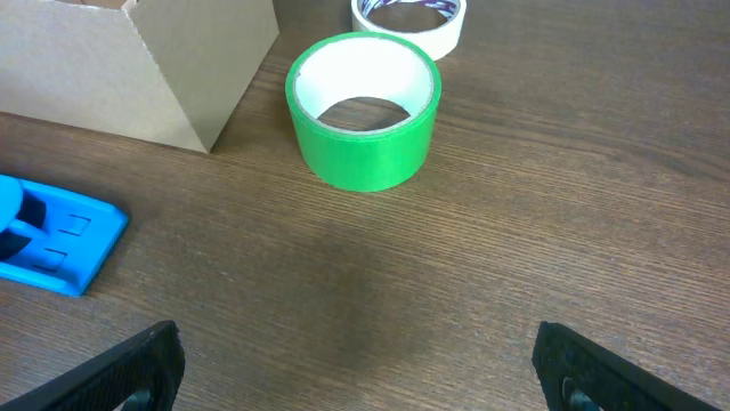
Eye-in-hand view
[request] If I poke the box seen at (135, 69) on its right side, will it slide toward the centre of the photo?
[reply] no
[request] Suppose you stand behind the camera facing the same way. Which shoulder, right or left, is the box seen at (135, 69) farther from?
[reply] right
